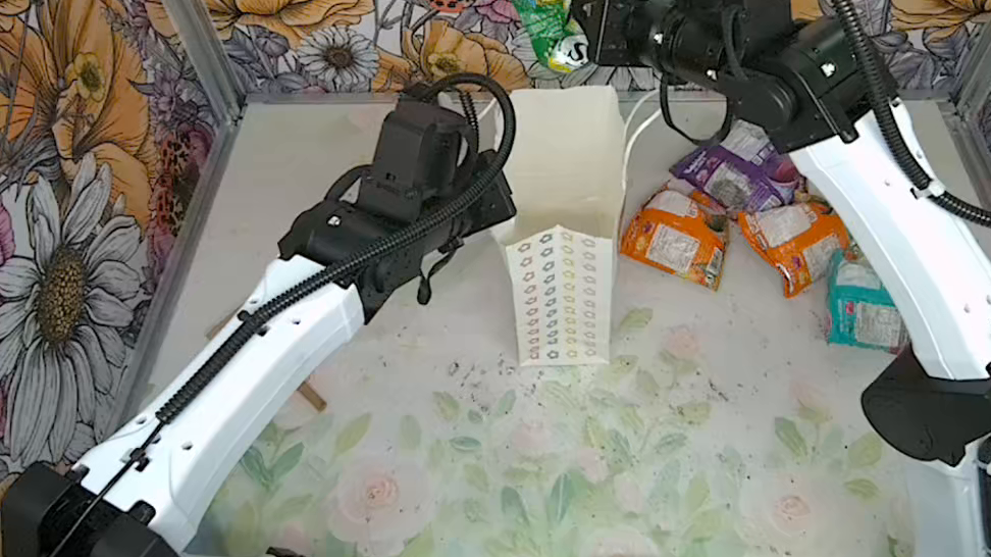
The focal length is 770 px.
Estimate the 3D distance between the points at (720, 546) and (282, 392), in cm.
53.9
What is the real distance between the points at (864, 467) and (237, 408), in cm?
69.8
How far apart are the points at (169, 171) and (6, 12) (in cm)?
36.2
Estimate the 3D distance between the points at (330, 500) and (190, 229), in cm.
49.6
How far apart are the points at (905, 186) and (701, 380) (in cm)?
52.1
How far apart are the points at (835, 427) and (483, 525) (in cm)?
41.4
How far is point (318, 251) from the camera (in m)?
0.534
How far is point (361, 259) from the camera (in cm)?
52.9
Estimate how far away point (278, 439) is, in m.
0.892
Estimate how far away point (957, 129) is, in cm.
123.1
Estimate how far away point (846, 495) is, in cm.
85.5
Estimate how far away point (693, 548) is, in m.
0.816
